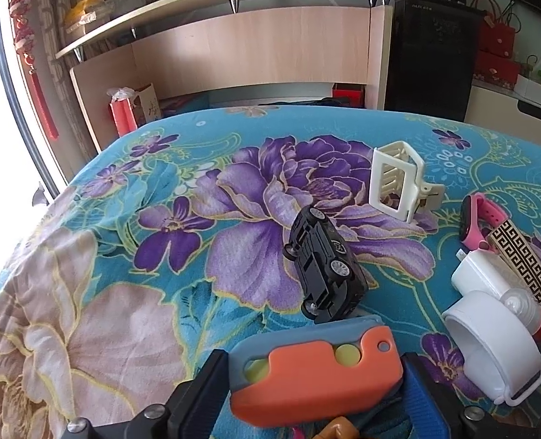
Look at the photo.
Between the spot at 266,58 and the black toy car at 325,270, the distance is 134 cm.
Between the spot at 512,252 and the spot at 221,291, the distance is 18 cm.
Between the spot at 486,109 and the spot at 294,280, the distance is 133 cm.
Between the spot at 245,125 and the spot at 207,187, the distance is 14 cm.
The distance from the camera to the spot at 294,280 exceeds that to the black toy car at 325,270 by 3 cm.
